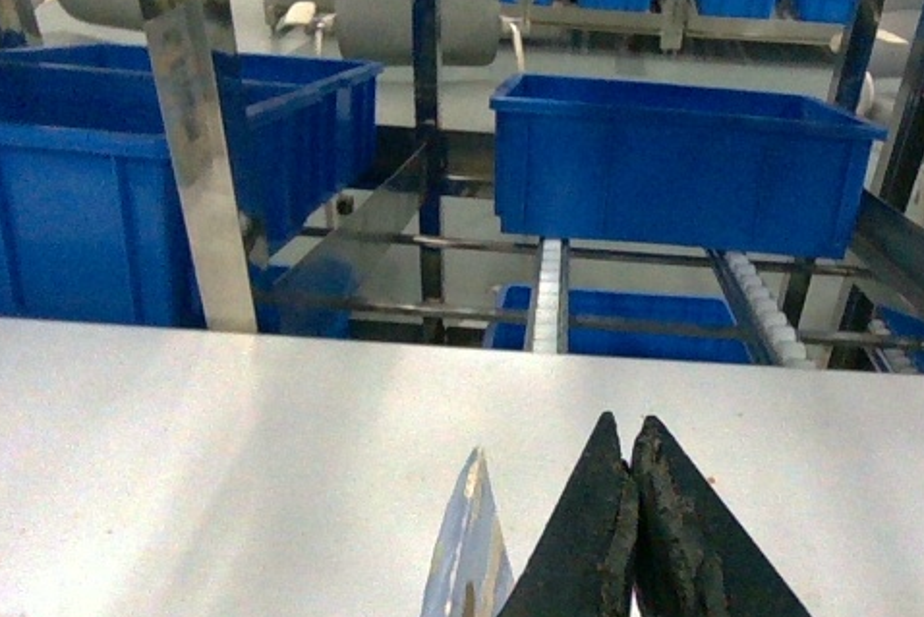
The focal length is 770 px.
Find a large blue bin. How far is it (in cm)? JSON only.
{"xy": [602, 159], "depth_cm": 90.3}
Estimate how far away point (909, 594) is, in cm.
39.6
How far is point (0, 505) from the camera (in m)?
0.416
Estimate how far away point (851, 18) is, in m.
1.080
